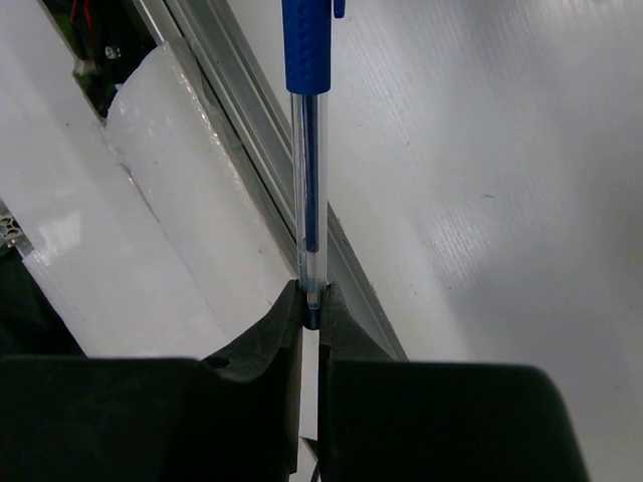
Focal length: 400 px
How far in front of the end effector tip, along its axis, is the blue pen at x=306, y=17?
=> 1.3 cm
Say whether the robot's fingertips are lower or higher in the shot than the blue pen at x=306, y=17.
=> lower
